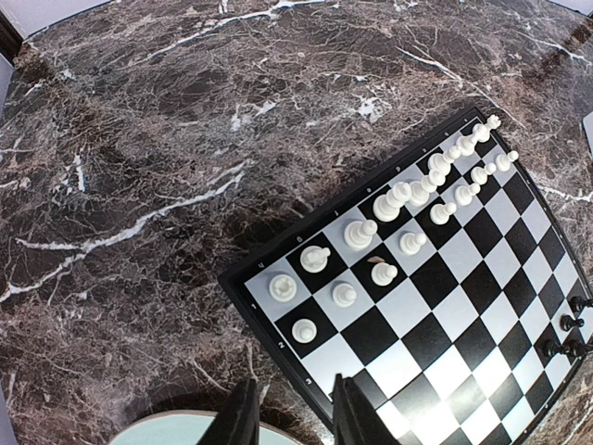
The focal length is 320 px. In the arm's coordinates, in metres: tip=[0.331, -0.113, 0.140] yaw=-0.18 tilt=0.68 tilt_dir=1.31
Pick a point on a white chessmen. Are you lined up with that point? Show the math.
White chessmen: at (359, 232)
Spot straight below the gripper: (283, 349)
Offset right in the image ≈ 0.048 m
Offset up in the image ≈ 0.075 m
Image right, in the arm's axes = (cos(yaw), sin(yaw)) = (cos(-0.18), sin(-0.18)) = (0.984, -0.179)
Image up, in the arm's axes = (-sin(yaw), cos(yaw)) = (0.179, 0.984)
Move = offset right · image right + offset up · image up = 0.048 · (0.984, -0.179) + 0.075 · (0.179, 0.984) = (0.061, 0.065) m
Goal = tip + move = (0.331, -0.113) + (0.061, 0.065) = (0.392, -0.048) m
Distance to move = √(0.061² + 0.065²) = 0.089 m
Lined up (within 0.02 m)? 0.089 ≥ 0.02, so no
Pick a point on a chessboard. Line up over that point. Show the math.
Chessboard: at (443, 342)
Spot straight below the gripper: (283, 349)
Offset right in the image ≈ 0.117 m
Offset up in the image ≈ -0.004 m
Image right, in the arm's axes = (cos(yaw), sin(yaw)) = (cos(-0.18), sin(-0.18)) = (0.984, -0.179)
Image up, in the arm's axes = (-sin(yaw), cos(yaw)) = (0.179, 0.984)
Move = offset right · image right + offset up · image up = 0.117 · (0.984, -0.179) + (-0.004) · (0.179, 0.984) = (0.114, -0.025) m
Goal = tip + move = (0.331, -0.113) + (0.114, -0.025) = (0.445, -0.138) m
Distance to move = √(0.114² + (-0.025)²) = 0.117 m
Lined up to begin with (within 0.02 m)? 0.117 ≥ 0.02, so no
